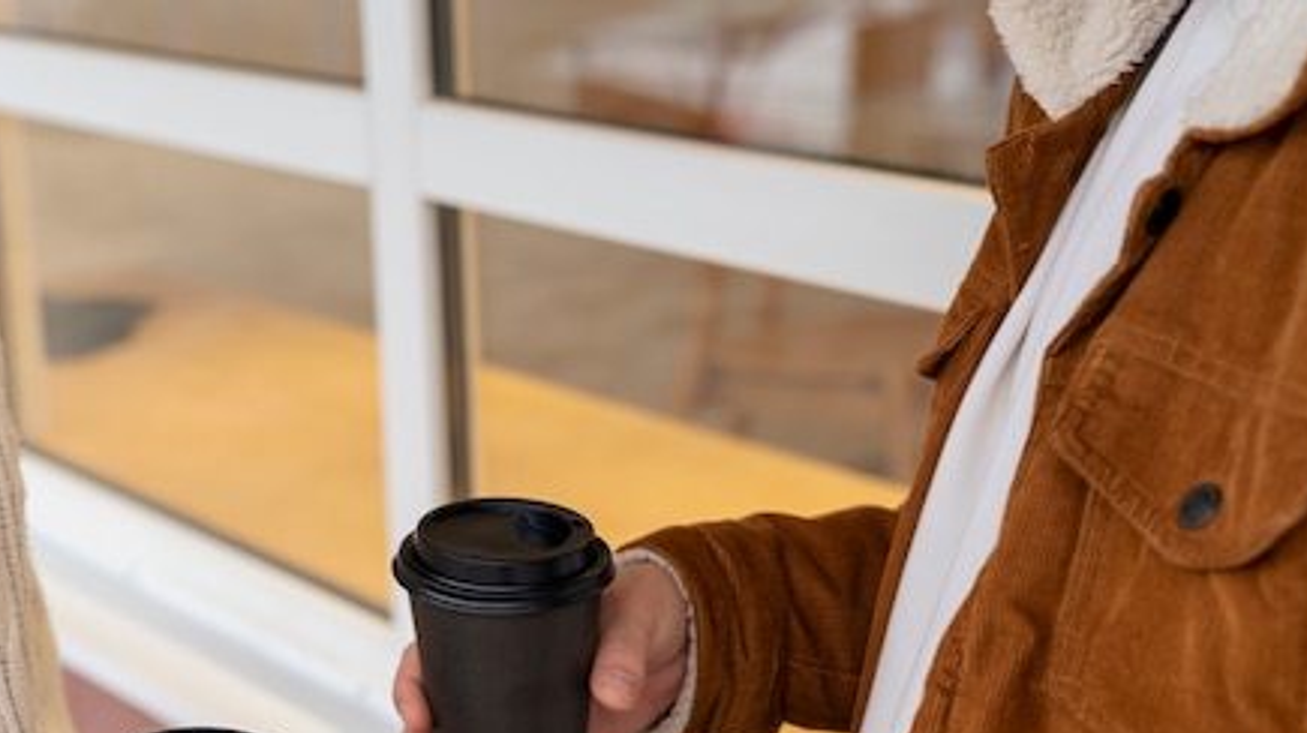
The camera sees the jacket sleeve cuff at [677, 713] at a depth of 149 cm.
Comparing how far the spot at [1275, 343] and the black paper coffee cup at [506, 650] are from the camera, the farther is the black paper coffee cup at [506, 650].
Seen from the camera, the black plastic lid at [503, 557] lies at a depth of 138 cm.
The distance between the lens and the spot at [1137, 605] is 121 cm.
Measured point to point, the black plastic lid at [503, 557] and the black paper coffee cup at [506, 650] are 4 cm apart.
